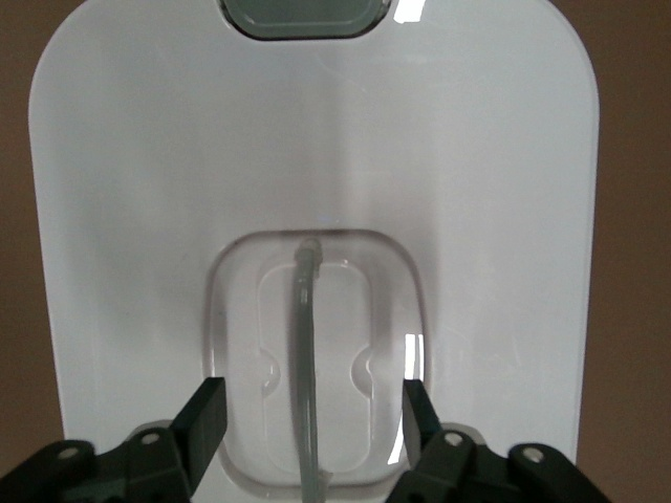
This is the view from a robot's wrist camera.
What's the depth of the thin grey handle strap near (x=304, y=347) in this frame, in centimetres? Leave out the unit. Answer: 17.4
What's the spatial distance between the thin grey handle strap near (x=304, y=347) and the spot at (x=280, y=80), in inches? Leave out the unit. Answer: 4.3
